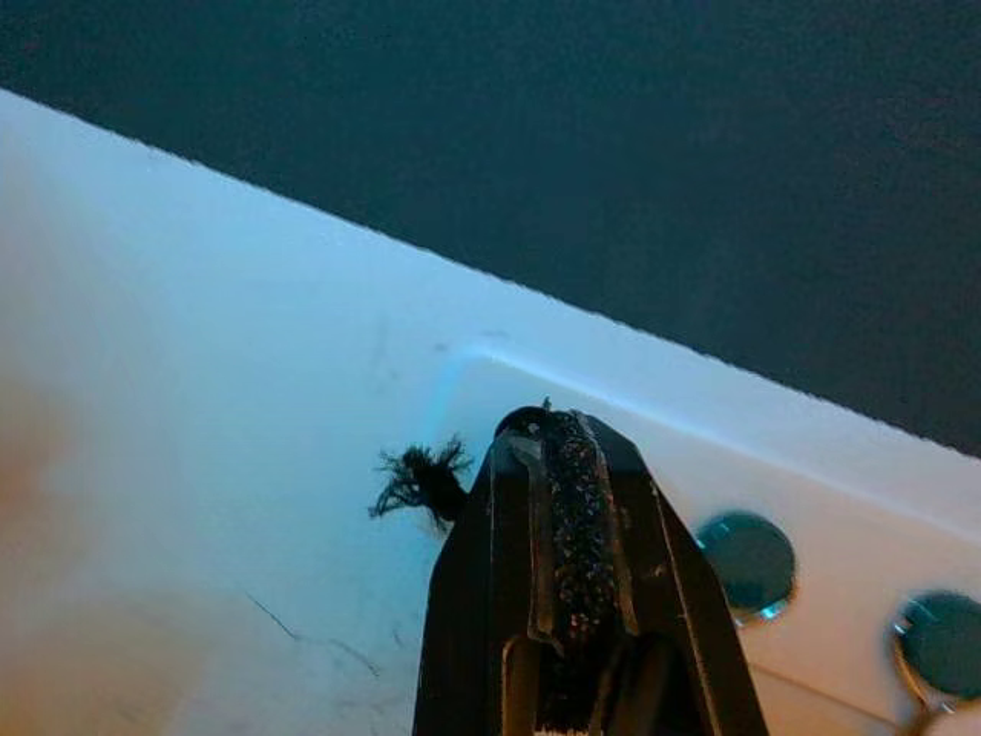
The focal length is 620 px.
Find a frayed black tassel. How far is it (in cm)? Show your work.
Location: (420, 479)
Endpoints: (384, 472), (458, 485)
Span in the image = sqrt((458 - 384)**2 + (485 - 472)**2) = 75 px
Real span ~ 1.6 cm
Distance = focal length * real span / span in the image = 620 * 1.6 / 75 = 13.2 cm
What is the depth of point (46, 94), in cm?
15.5
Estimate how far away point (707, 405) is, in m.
0.135
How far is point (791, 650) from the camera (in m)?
0.127
